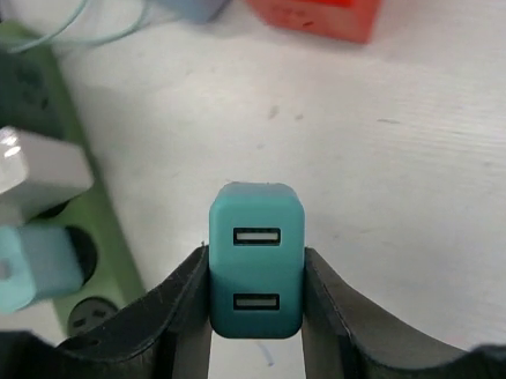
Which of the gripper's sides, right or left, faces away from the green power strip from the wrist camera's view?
right
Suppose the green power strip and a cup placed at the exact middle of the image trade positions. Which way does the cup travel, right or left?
left
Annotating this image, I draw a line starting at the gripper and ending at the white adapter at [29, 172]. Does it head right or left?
left
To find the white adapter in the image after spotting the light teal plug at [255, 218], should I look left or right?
left
